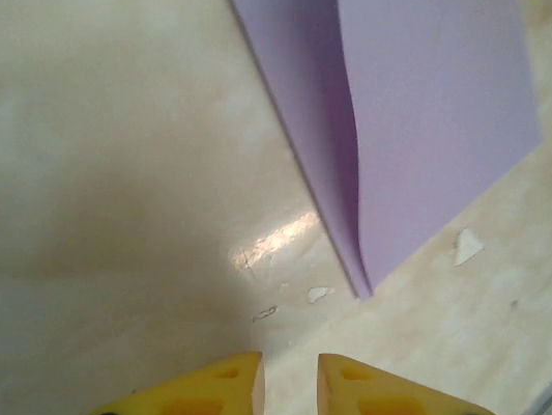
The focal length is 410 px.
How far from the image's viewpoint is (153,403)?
67mm

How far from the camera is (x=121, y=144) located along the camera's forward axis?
0.082 meters

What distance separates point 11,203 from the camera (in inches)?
2.92

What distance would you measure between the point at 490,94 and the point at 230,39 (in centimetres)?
9.3

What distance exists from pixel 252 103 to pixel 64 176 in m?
0.042

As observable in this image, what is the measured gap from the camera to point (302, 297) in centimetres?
10.9

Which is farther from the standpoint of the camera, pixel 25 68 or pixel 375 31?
pixel 375 31

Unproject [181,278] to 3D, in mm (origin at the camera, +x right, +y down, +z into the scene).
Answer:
(-21, 16, 92)

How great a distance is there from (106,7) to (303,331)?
88mm

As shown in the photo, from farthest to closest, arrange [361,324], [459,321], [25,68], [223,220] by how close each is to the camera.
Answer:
[459,321] > [361,324] > [223,220] > [25,68]

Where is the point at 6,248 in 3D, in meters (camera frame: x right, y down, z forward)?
(-0.049, 0.007, 0.075)

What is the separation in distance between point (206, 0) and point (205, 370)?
2.96 inches

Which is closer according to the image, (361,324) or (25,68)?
(25,68)

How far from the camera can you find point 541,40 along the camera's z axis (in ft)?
0.471

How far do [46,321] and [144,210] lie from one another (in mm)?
29

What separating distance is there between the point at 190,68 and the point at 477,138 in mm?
98

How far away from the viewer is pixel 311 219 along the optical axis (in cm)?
10.7

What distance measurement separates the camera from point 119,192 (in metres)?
0.083

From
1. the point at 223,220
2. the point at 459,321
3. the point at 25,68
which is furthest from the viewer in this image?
the point at 459,321

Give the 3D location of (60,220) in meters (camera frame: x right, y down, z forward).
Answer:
(-0.041, 0.003, 0.078)

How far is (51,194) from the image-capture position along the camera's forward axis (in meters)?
0.077

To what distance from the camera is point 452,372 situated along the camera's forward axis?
0.148 m

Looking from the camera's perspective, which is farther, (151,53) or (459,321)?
(459,321)
